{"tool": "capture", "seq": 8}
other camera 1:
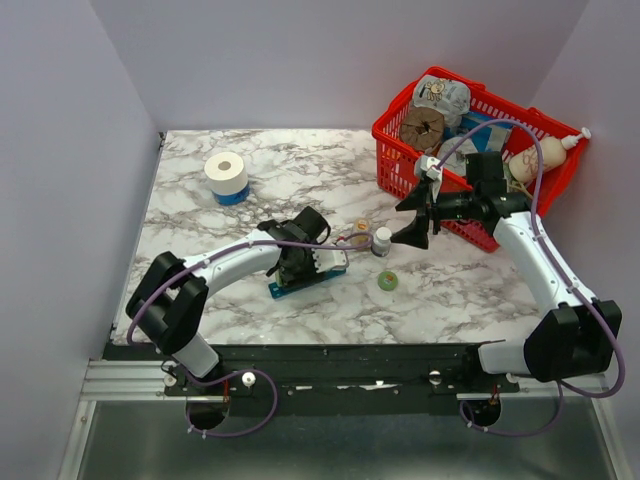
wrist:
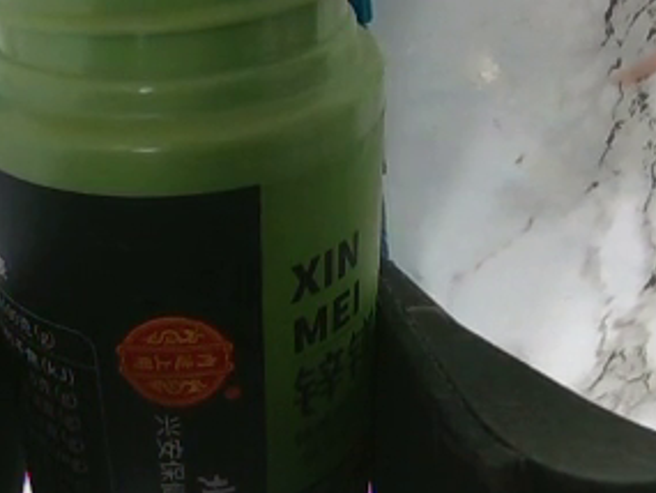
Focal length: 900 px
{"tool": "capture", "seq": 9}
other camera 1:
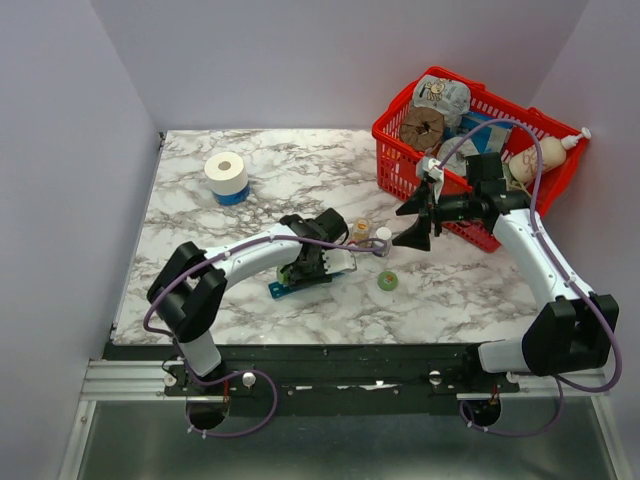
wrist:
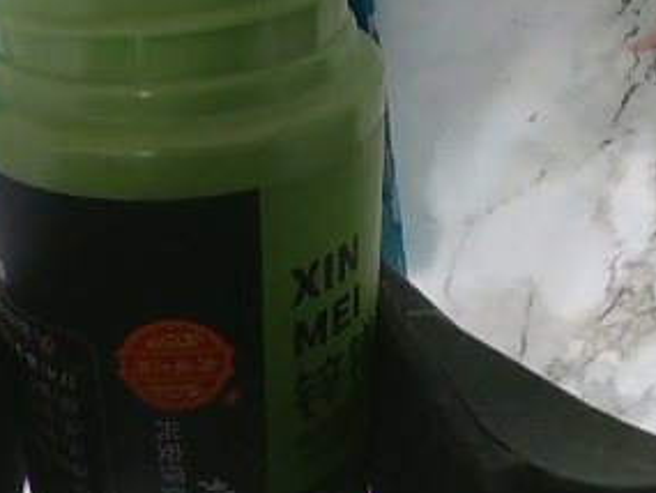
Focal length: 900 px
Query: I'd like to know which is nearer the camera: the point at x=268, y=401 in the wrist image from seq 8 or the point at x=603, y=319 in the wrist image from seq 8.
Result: the point at x=268, y=401 in the wrist image from seq 8
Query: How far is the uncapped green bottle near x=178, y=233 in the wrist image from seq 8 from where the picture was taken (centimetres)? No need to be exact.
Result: ~9 cm
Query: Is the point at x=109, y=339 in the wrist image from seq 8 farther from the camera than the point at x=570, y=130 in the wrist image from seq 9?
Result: no
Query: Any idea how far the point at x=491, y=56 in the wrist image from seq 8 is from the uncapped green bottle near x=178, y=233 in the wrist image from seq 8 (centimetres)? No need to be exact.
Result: ~9 cm
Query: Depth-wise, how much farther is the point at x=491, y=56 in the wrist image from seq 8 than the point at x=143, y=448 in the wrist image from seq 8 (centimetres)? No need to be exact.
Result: ~6 cm
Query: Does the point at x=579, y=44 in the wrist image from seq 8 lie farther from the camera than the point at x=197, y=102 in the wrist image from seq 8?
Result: yes
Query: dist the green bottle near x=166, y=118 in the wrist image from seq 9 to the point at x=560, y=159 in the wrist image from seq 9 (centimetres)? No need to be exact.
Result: ~12 cm
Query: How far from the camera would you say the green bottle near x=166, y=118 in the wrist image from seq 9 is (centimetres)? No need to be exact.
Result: ~8 cm
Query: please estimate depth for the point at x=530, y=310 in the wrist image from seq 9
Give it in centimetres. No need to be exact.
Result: ~23 cm
